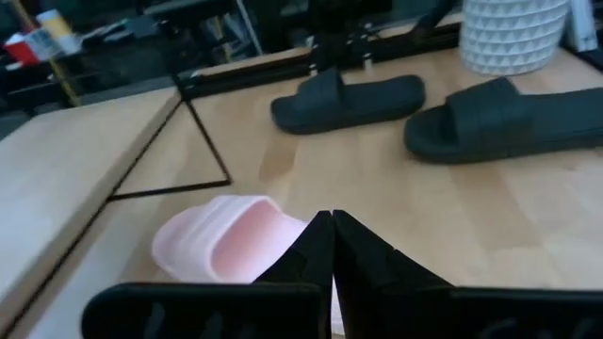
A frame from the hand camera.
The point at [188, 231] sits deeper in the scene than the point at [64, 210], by 93 millimeters.
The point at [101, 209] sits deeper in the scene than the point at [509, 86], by 125 millimeters.
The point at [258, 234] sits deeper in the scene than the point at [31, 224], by 96 millimeters.
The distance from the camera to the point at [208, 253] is 255 millimeters.
